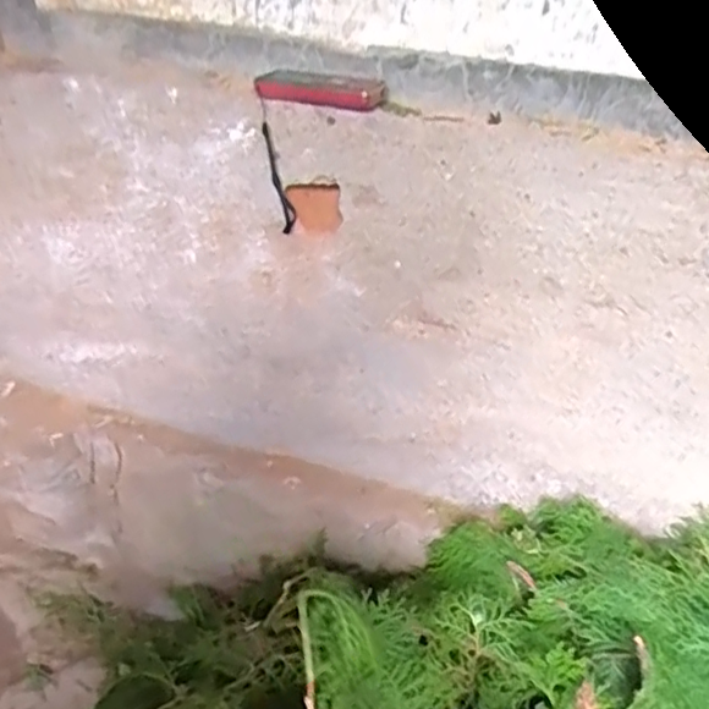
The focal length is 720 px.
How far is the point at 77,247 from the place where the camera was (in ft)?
2.820

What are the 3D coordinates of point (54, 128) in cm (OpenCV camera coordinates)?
(-32.5, -24.4, 78.0)

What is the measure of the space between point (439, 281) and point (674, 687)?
1.357 ft

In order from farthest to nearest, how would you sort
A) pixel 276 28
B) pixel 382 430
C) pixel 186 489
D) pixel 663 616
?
pixel 186 489, pixel 382 430, pixel 276 28, pixel 663 616

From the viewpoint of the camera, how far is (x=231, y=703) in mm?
679

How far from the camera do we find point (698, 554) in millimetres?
728

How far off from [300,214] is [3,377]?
52.3 centimetres

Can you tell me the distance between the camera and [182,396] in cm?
91.0

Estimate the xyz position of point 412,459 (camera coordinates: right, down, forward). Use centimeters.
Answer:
(6.6, 11.9, 82.3)

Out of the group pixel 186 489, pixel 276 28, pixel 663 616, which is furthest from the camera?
pixel 186 489

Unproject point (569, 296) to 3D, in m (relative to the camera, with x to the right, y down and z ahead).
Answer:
(0.206, -0.056, 0.692)

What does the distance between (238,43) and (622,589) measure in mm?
650

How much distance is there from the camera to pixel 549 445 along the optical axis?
0.766 m

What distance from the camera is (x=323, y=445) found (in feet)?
2.815

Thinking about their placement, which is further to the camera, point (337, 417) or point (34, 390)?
point (34, 390)

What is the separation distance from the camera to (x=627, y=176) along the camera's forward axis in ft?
2.069

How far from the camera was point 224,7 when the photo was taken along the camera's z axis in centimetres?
72.5

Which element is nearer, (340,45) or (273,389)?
(340,45)

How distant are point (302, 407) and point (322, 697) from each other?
0.514m

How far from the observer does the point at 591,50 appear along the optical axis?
64.8 centimetres

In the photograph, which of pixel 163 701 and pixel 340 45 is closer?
pixel 340 45

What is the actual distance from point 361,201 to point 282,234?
0.306ft

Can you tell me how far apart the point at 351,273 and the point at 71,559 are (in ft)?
1.955
